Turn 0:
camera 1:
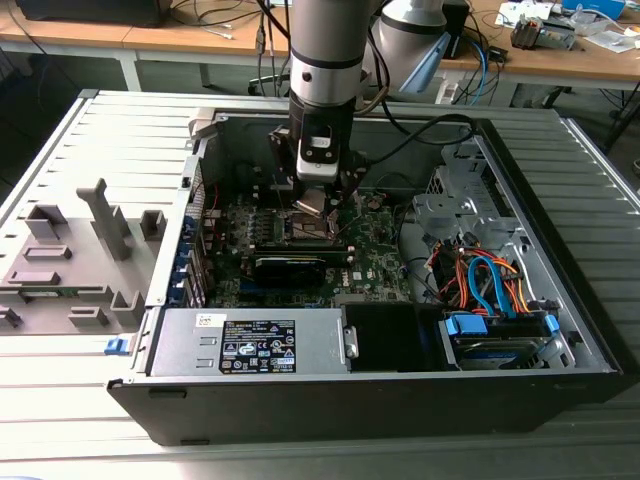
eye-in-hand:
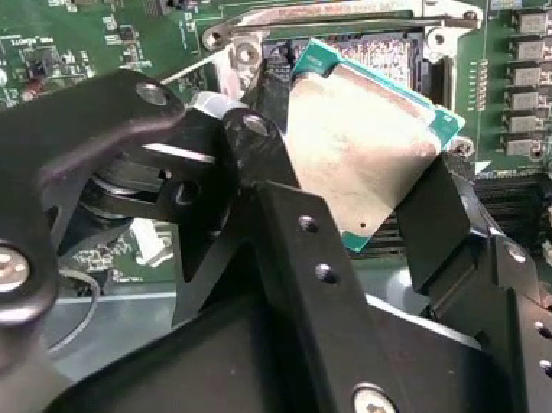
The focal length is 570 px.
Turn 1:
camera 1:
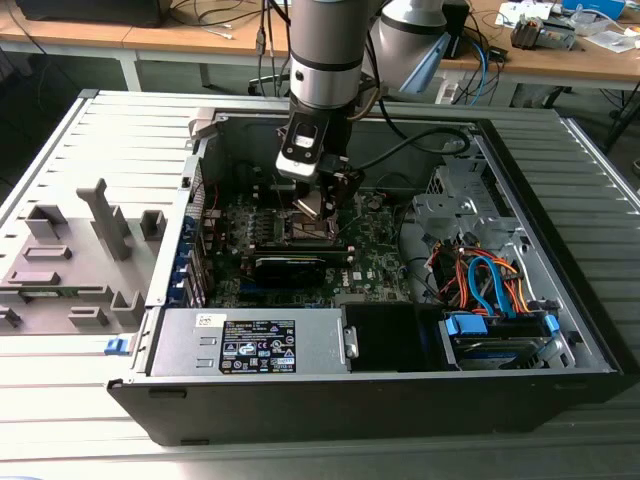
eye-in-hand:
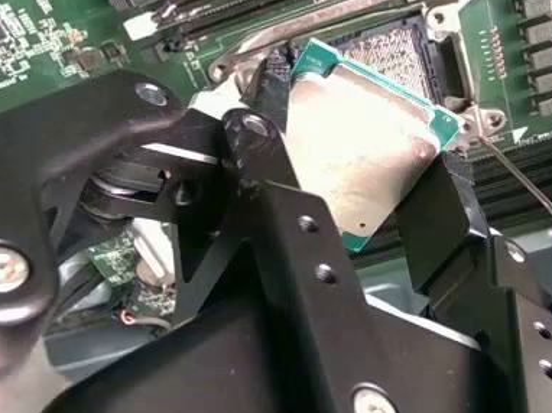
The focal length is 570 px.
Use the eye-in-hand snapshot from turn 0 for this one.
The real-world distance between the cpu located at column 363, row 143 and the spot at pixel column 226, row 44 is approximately 89 millimetres.
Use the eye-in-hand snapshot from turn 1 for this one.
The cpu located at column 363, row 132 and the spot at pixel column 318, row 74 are 18 millimetres apart.
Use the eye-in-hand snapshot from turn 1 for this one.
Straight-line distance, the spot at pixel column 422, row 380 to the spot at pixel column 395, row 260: 189 millimetres.
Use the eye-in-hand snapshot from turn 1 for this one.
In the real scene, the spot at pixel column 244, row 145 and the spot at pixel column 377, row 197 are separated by 50 millimetres, point to point.
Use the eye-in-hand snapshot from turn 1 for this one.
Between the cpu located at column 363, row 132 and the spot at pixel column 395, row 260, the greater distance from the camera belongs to the spot at pixel column 395, row 260.
